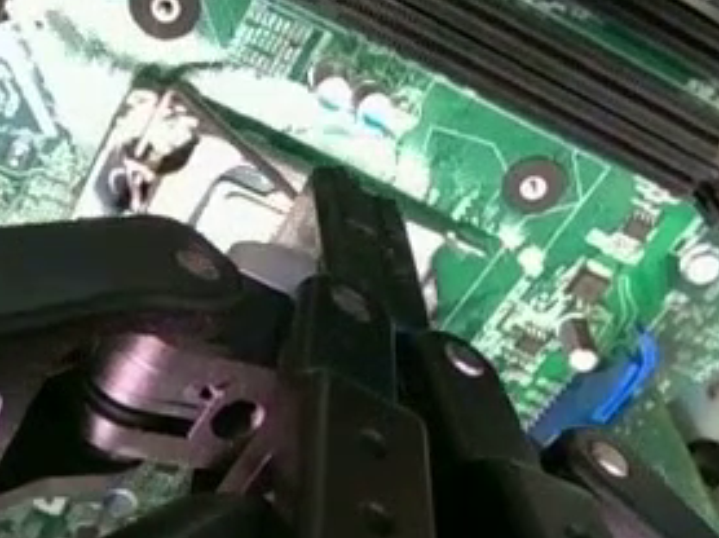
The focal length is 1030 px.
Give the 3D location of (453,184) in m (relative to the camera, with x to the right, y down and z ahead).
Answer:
(0.017, -0.016, 0.196)

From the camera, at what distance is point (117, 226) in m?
0.11

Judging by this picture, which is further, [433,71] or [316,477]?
[433,71]

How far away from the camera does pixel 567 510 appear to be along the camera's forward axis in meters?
0.10

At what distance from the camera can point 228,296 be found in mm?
115

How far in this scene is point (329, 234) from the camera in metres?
0.14

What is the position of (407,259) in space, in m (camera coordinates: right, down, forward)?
(0.007, -0.001, 0.150)

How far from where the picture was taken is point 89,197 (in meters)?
0.19

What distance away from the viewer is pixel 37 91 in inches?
7.08

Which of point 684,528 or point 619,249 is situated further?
point 619,249

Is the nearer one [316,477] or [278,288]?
[316,477]

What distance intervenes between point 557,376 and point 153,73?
0.348ft

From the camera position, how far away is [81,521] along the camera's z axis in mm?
240

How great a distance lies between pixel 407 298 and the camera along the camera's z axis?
0.458ft

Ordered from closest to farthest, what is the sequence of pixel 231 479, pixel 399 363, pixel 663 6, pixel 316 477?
pixel 316 477, pixel 231 479, pixel 399 363, pixel 663 6

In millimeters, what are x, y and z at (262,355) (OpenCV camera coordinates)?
(-11, 10, 117)

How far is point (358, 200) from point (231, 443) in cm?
5.2

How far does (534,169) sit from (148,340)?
0.11m

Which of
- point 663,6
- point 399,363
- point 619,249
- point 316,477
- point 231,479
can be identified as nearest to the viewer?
point 316,477

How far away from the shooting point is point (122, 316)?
0.331ft

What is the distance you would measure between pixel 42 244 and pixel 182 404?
2.4cm

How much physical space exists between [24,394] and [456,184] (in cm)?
11.3

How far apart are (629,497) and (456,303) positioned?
96 millimetres
